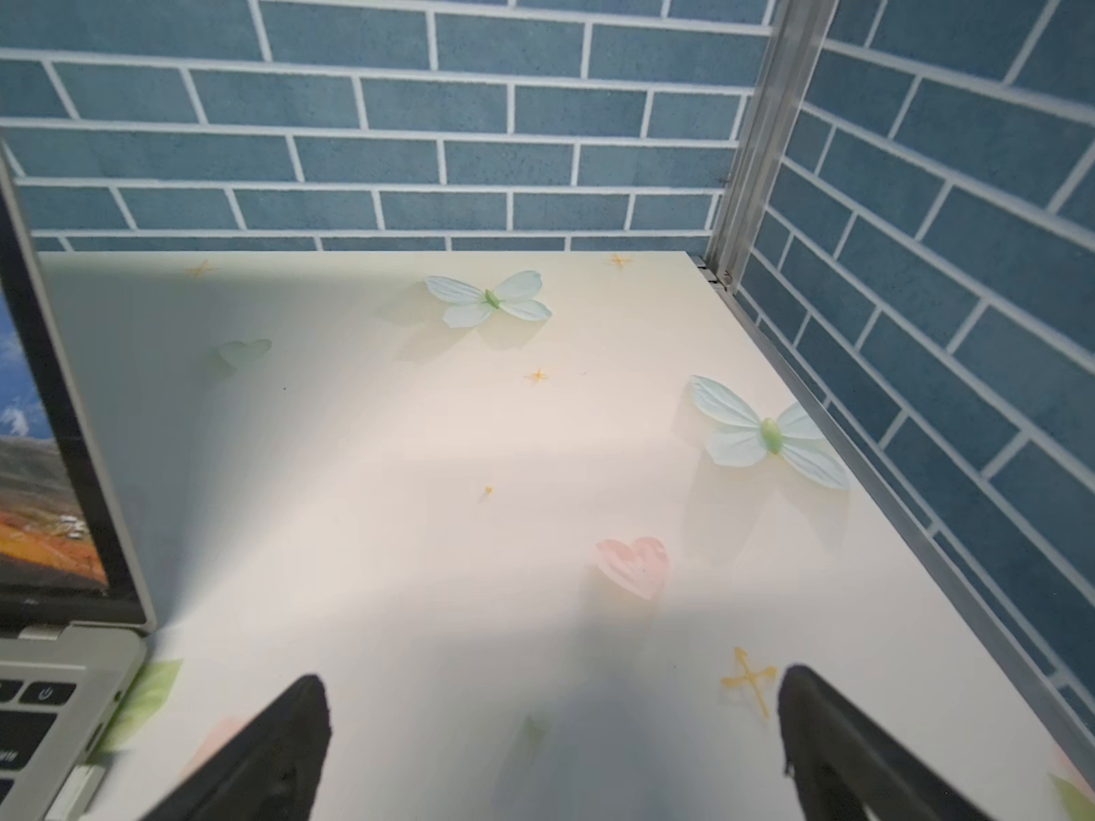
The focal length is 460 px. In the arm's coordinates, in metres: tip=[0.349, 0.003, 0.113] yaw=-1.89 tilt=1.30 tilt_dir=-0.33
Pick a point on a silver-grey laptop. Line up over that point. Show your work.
Silver-grey laptop: at (12, 596)
Spot straight below the gripper: (525, 808)
Error right in the image ≈ -0.209 m
Error up in the image ≈ 0.055 m
Image right, in the arm's axes = (cos(yaw), sin(yaw)) = (cos(-1.89), sin(-1.89)) = (-0.314, -0.949)
Image up, in the arm's axes = (-sin(yaw), cos(yaw)) = (0.949, -0.314)
Move = error right · image right + error up · image up = -0.209 · (-0.314, -0.949) + 0.055 · (0.949, -0.314) = (0.118, 0.181) m
Target = tip + move = (0.349, 0.003) + (0.118, 0.181) = (0.467, 0.184) m
Length of the move = √(0.118² + 0.181²) = 0.216 m
Lined up already (within 0.02 m)? 0.216 ≥ 0.02, so no
